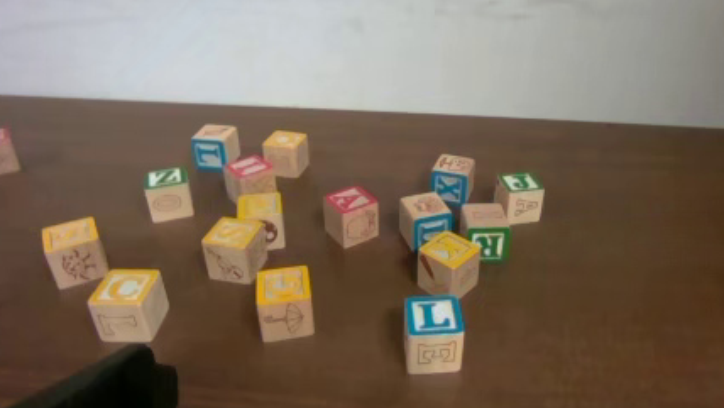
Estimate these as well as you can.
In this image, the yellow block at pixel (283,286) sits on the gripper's left.
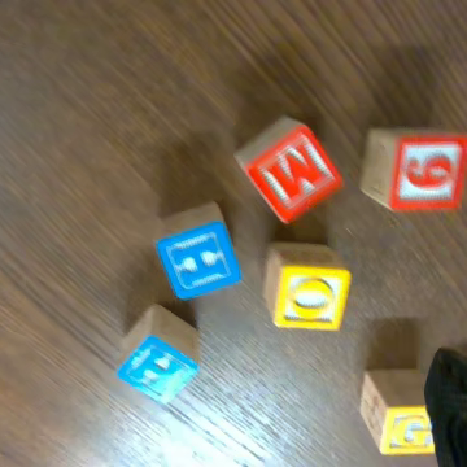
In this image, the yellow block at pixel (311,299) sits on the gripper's right.
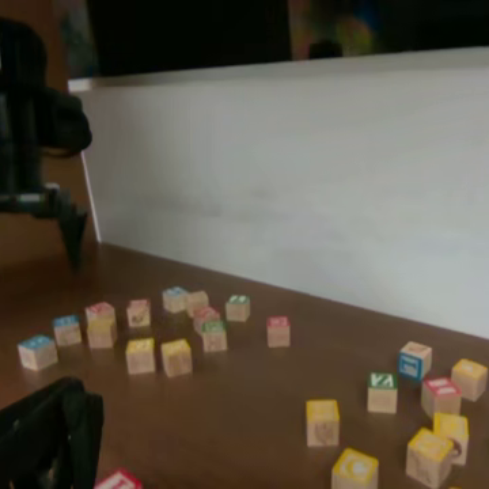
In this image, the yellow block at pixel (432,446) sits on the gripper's right.
